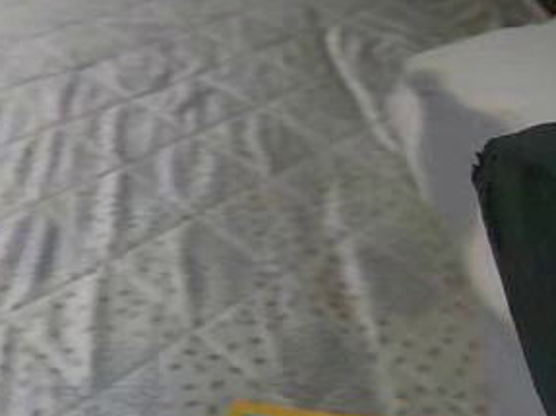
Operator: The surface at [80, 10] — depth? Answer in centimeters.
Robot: 102.8 centimeters.
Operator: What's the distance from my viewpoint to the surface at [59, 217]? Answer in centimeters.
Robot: 69.2 centimeters.
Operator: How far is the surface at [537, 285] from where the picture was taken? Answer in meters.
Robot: 0.097 meters.
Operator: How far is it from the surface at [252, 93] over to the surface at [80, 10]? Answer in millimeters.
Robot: 297 millimeters.
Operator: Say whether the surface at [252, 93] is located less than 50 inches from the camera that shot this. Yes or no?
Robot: Yes.
